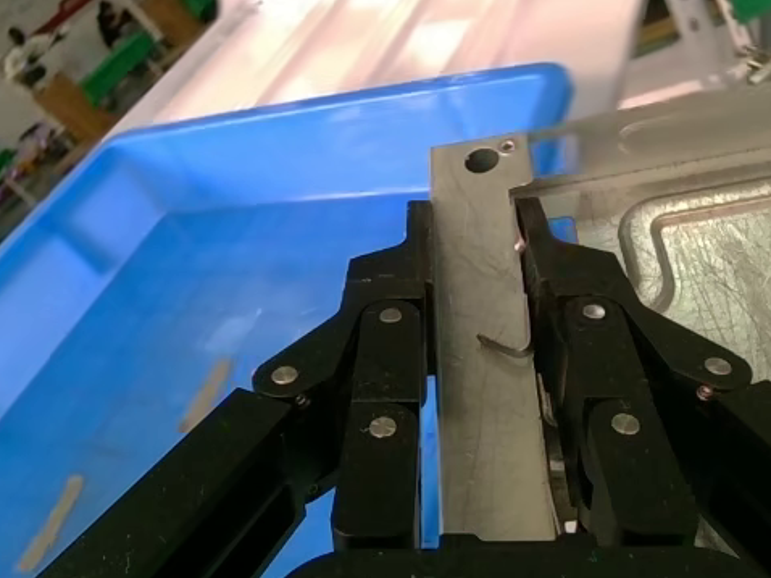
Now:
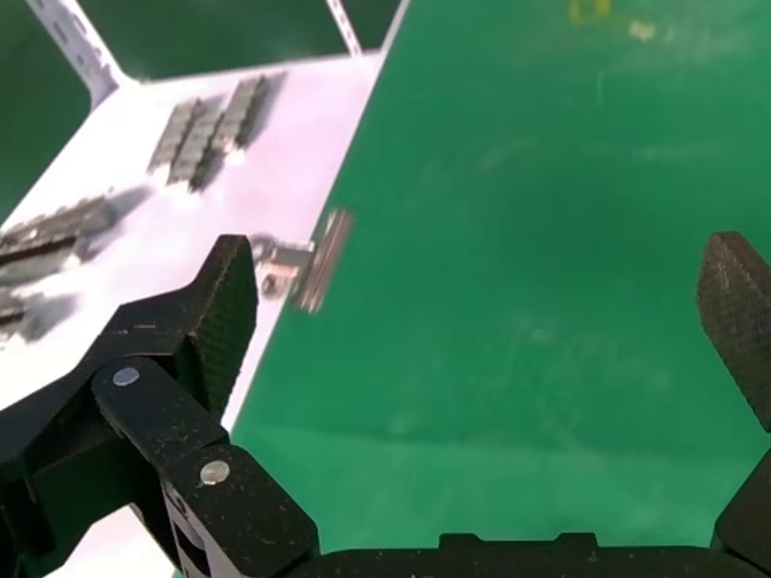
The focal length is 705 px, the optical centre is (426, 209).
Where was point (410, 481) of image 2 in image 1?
out of view
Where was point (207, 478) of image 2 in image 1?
on the gripper
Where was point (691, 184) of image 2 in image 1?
out of view
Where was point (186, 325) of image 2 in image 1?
on the gripper
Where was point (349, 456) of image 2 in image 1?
out of view
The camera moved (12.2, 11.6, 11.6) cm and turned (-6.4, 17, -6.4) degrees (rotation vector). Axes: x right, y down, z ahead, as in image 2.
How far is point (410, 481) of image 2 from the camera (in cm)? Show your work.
Match in image 1: out of view, so can't triangulate
Estimated depth ≈ 31.3 cm
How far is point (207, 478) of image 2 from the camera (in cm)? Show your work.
Match in image 1: it moves with the camera, so can't triangulate
Estimated depth ≈ 8.6 cm
